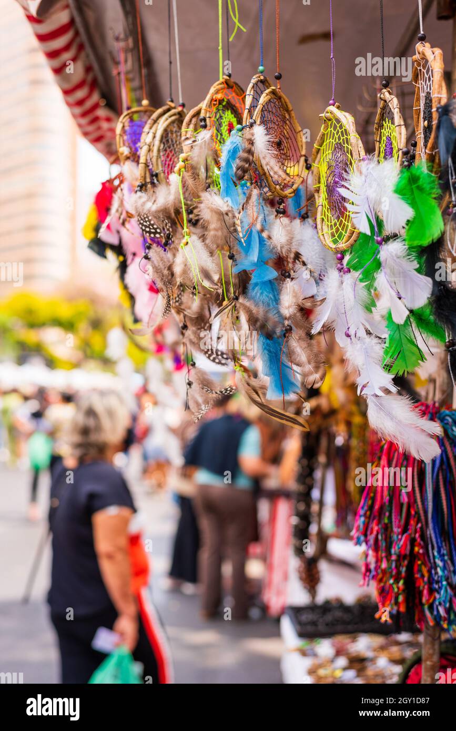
The range from the camera to the green feather near (421, 204) is 64 centimetres.
The depth of the green hanging cord near (187, 231) is 74 centimetres.
The camera's distance to the wooden hoop of dream catcher near (334, 175) comes out to 73 centimetres.
